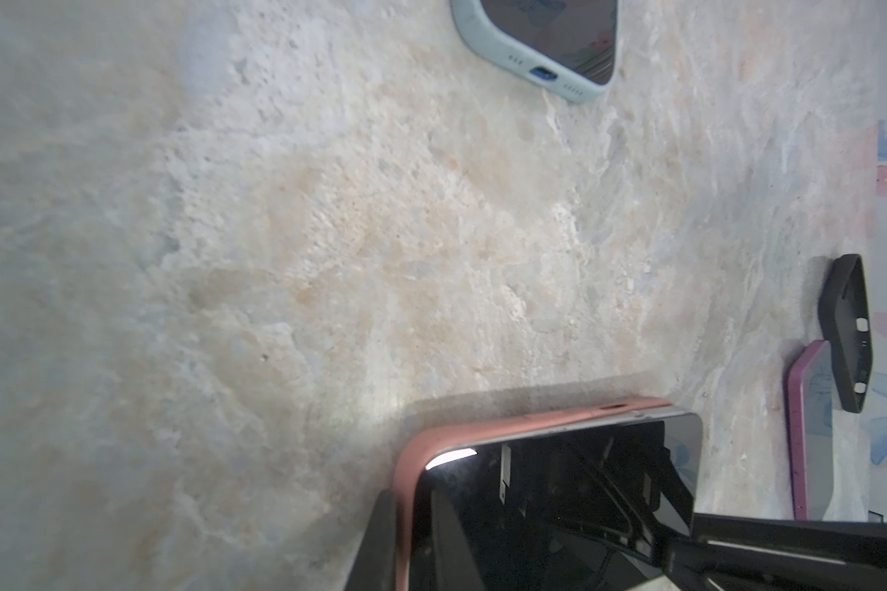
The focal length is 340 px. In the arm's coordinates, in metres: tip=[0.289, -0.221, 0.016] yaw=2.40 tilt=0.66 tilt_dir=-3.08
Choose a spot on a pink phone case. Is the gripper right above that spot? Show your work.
Pink phone case: pixel (450, 437)
Where the gripper would land: (409, 509)
Offset right in the image ≈ 0.014 m
Offset up in the image ≈ 0.016 m
Image right, in the arm's axes = (cos(yaw), sin(yaw)) = (cos(2.40), sin(2.40)) = (-0.737, 0.675)
Image up, in the arm's axes = (-sin(yaw), cos(yaw)) = (-0.675, -0.737)
Move = offset right * image right + offset up * image up = 0.014 * (-0.737, 0.675) + 0.016 * (-0.675, -0.737) = (-0.021, -0.002) m
Target = tip + move = (0.289, -0.221) + (-0.021, -0.002) = (0.268, -0.223) m
Distance to move = sqrt((-0.021)^2 + (-0.002)^2) = 0.021 m
Lined up (within 0.02 m)? 0.021 >= 0.02, so no
